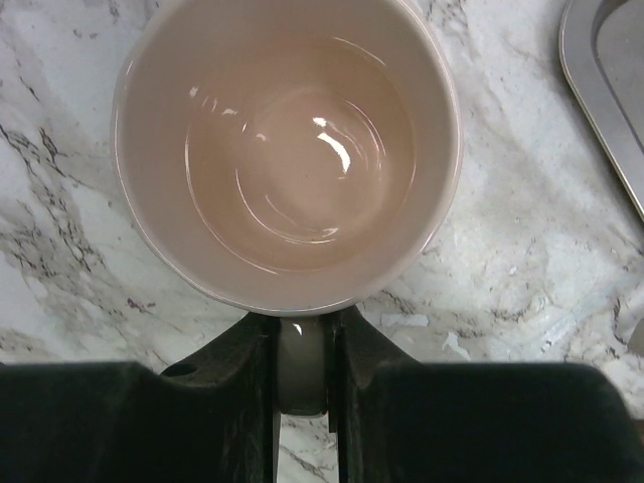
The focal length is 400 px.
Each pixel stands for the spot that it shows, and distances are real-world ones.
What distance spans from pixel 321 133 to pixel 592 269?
0.143 meters

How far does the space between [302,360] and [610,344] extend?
0.163m

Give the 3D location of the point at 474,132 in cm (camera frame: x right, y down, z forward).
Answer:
(6.8, -5.0, 17.9)

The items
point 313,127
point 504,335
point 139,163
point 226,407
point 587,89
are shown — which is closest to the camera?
point 226,407

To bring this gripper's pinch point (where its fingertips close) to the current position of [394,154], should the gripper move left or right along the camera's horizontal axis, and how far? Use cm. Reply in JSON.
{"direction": "right", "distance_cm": 3.0}

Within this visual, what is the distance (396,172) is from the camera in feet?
0.426

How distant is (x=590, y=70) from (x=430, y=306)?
0.122 metres

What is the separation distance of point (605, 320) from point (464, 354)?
68 mm

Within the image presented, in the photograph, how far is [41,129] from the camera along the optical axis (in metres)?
0.188

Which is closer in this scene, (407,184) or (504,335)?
(407,184)

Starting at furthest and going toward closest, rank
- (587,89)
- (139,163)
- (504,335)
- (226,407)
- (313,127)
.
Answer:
(504,335) → (587,89) → (313,127) → (139,163) → (226,407)

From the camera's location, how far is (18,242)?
0.194 m

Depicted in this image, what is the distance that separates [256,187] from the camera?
13.8cm

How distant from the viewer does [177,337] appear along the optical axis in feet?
0.643

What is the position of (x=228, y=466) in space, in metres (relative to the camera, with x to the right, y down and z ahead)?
(-0.015, 0.034, 0.060)

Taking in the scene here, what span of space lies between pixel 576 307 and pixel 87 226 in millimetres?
238

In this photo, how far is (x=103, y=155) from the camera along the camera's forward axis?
188 mm

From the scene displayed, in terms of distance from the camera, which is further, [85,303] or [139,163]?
[85,303]

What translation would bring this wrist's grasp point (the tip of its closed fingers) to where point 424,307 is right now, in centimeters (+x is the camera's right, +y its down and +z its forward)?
(5.5, 1.2, 3.9)

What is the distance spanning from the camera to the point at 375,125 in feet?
0.435

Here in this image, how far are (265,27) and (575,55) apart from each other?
134 millimetres

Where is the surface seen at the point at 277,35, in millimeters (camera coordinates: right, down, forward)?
(-14, -62, 117)

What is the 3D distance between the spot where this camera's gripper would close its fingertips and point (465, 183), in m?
0.091

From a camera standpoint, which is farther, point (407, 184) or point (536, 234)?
point (536, 234)

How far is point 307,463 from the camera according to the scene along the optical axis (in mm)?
200

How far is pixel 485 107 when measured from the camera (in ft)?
0.583

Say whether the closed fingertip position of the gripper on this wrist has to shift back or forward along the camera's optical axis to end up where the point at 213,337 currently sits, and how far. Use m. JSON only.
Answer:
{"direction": "forward", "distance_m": 0.046}
